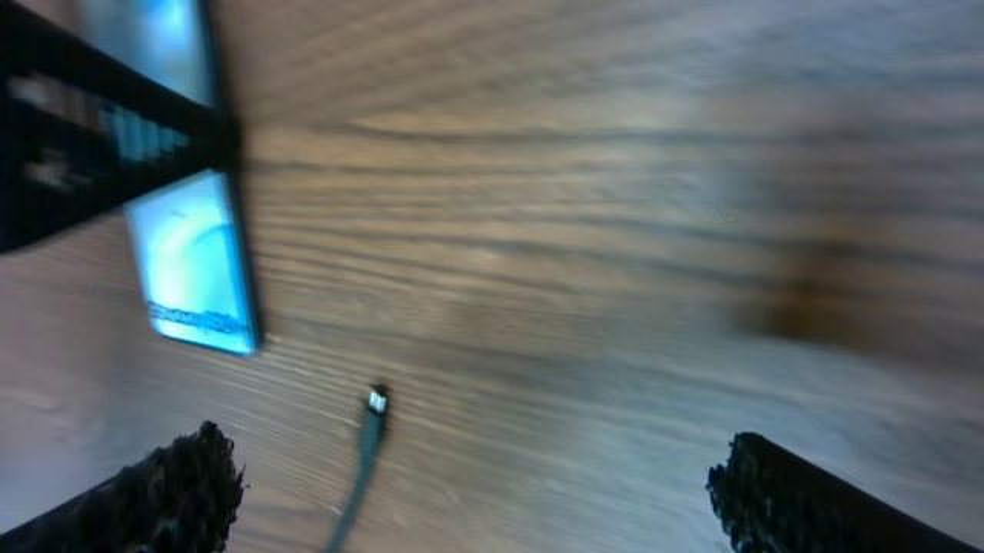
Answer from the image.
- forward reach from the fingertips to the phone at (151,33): 0.15 m
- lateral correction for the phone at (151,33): Left
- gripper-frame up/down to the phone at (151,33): 0.08 m up
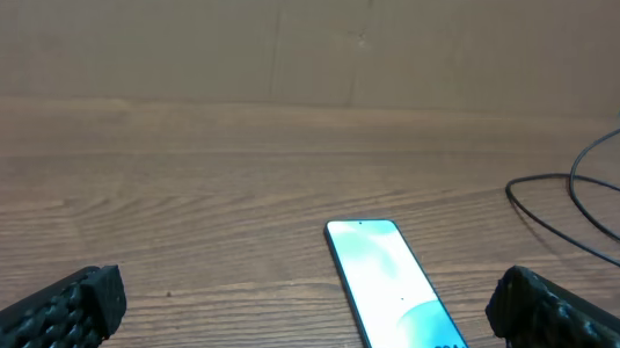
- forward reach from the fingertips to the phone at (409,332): 0.12 m
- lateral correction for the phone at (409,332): Right
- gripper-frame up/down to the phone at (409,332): 0.17 m down
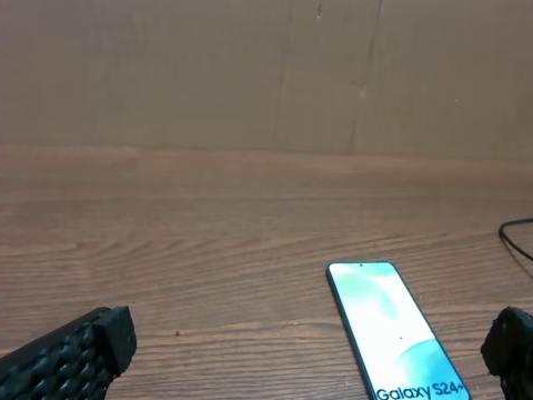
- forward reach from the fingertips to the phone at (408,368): 0.12 m
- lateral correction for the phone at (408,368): Right
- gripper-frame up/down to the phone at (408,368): 0.17 m down
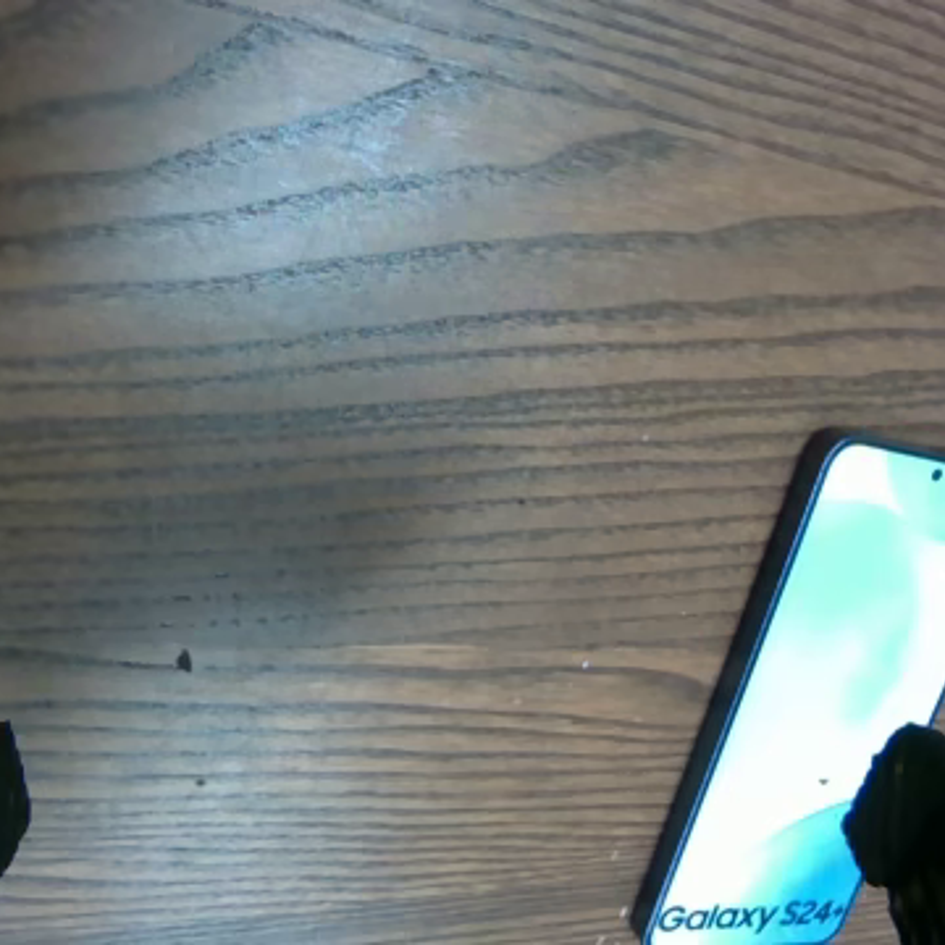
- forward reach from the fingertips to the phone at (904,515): 0.12 m
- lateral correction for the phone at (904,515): Right
